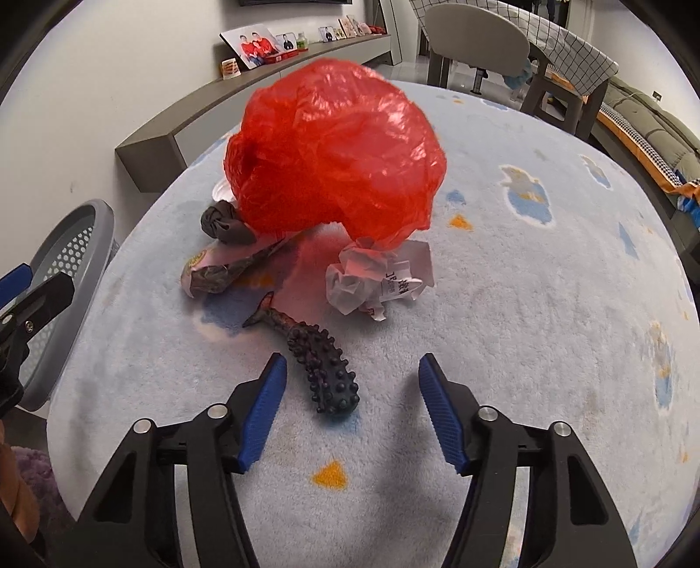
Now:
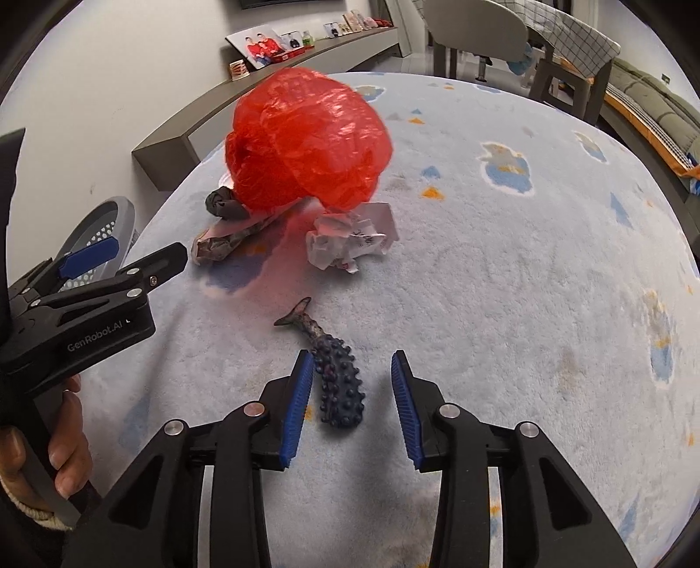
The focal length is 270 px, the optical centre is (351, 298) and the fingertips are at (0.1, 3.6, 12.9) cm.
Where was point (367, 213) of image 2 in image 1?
[403, 252]
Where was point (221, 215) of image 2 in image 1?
[221, 237]
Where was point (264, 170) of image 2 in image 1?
[280, 186]
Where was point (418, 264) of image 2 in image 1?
[454, 308]
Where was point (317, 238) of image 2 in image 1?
[344, 278]
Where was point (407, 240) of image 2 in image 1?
[440, 278]
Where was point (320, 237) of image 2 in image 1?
[348, 277]
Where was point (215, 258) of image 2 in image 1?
[211, 290]
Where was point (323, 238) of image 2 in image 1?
[351, 279]
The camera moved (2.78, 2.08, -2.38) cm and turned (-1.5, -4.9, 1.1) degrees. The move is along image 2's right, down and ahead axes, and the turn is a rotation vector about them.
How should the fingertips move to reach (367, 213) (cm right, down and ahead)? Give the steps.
Match in image 1: (403, 252)
Lens distortion: small
Without the rotation = (403, 252) rotated by (1.5, 4.9, -1.1) degrees = (427, 242)
Shift in x = 427 - 367 = 60 px
Pixels from centre = 427 - 351 = 76 px
Depth = (focal length × move right - pixels from centre × move ahead) / shift = (270 × 2.78 - 76 × (-2.38)) / 60 = (750.6 - (-180.88)) / 60 = 931.48 / 60 = 15.5 cm
Right of the camera ≈ 0.9 cm
Down from the camera ≈ -5.1 cm
From the fingertips = (right, down, depth) - fingertips = (0.9, -5.1, 15.5) - (0.1, 3.6, 12.9) = (0.8, -8.7, 2.6) cm
Between the fingers? no
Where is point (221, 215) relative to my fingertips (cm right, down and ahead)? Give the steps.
Match in image 1: (221, 237)
Lens distortion: too large to triangulate
Depth ≈ 15.6 cm
Right of the camera ≈ -8.5 cm
Down from the camera ≈ -5.5 cm
From the fingertips = (right, down, depth) - fingertips = (-8.5, -5.5, 15.6) - (0.1, 3.6, 12.9) = (-8.6, -9.1, 2.7) cm
Between the fingers? no
